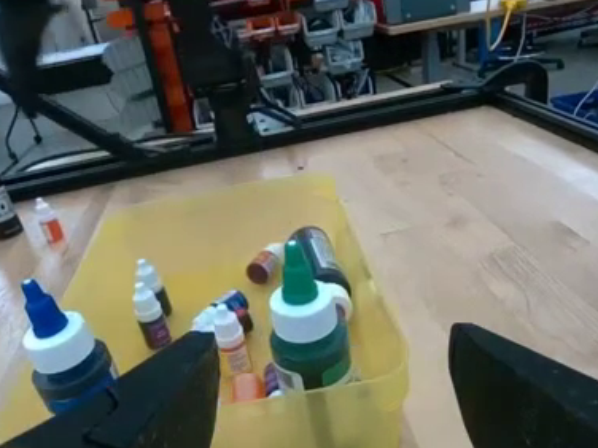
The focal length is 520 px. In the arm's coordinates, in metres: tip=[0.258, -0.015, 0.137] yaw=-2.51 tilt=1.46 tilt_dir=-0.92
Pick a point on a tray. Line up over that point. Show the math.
Tray: pixel (374, 388)
Going straight down, the gripper lands: below the image
Gap right in the image ≈ 0.011 m
Gap up in the image ≈ 0.068 m
Image right, in the arm's axes = (cos(yaw), sin(yaw)) = (cos(-2.51), sin(-2.51)) = (-0.807, -0.590)
Image up, in the arm's axes = (-sin(yaw), cos(yaw)) = (0.590, -0.807)
Move = gap right * image right + gap up * image up = 0.011 * (-0.807, -0.590) + 0.068 * (0.590, -0.807) = (0.031, -0.061) m
New position = tip + move = (0.258, -0.015) + (0.031, -0.061) = (0.289, -0.076) m
Length of the move = sqrt(0.031^2 + (-0.061)^2) = 0.068 m
Lined up already (within 0.02 m)? 0.068 >= 0.02, so no
